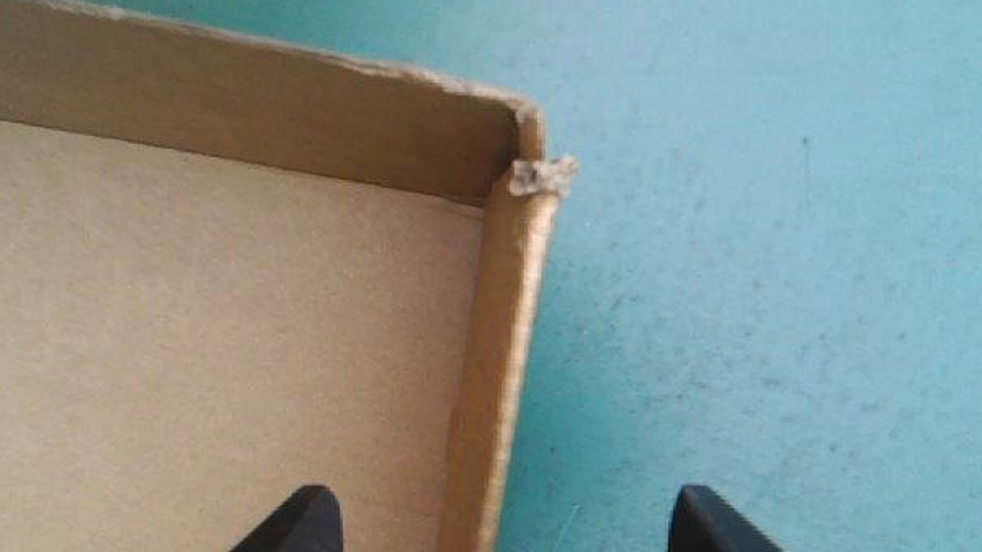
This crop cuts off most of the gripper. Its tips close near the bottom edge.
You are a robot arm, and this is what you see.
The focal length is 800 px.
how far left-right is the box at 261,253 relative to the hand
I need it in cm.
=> 6.9 left
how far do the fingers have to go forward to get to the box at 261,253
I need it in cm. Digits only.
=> 12.4
